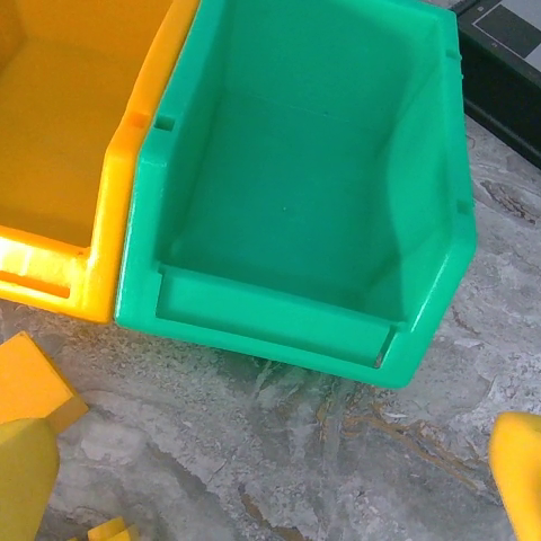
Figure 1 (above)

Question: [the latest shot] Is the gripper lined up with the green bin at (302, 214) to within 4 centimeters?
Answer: yes

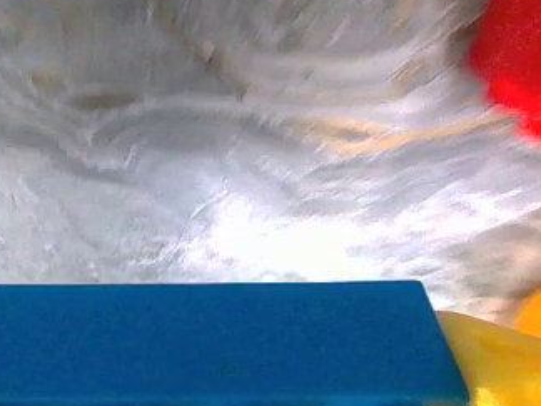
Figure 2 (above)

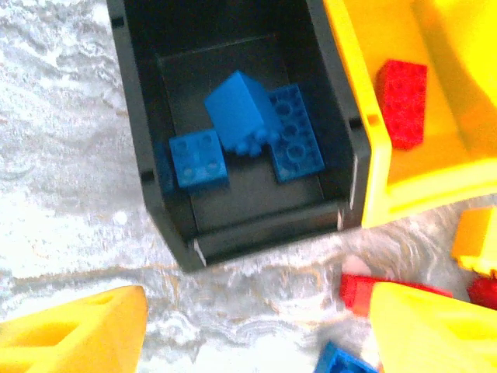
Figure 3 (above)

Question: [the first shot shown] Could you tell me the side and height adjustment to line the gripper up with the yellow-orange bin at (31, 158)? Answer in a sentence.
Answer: The move is 12.1 centimeters to the left and 2.9 centimeters up.

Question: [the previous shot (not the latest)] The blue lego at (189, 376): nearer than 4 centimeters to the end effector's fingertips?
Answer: yes

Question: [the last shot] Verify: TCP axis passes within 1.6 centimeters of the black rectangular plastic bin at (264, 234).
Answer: no

